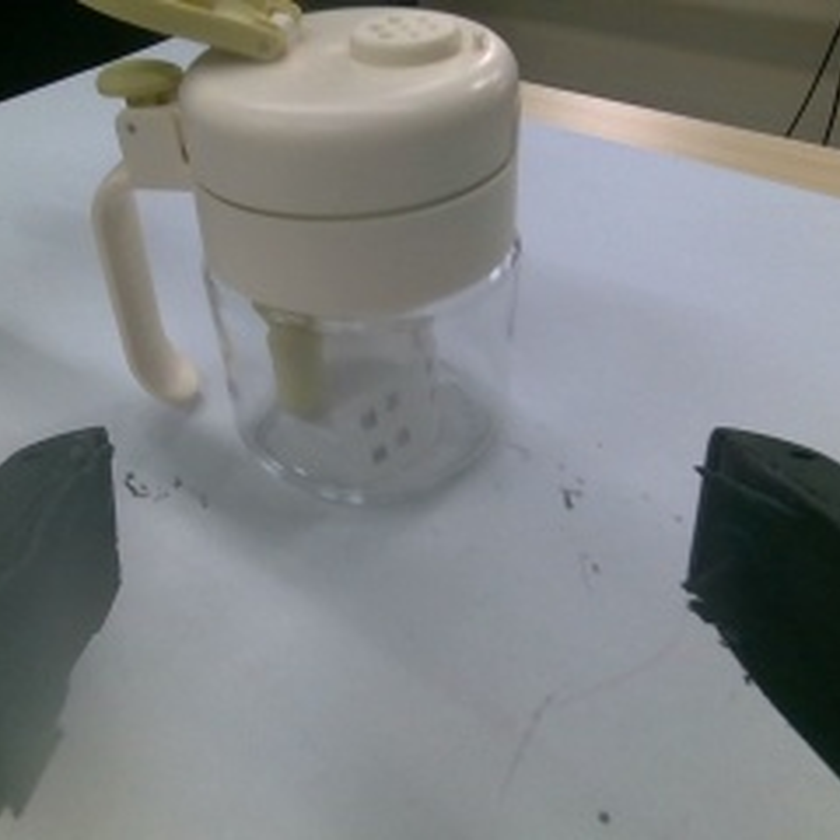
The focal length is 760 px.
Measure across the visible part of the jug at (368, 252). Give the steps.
True size ≈ 11.4 cm
Opposite edges: (99, 252), (516, 252)
Size in pixels = 516 - 99 = 417 px
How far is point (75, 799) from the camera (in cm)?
16.7
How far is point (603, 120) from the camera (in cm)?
46.4
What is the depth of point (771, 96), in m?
1.295
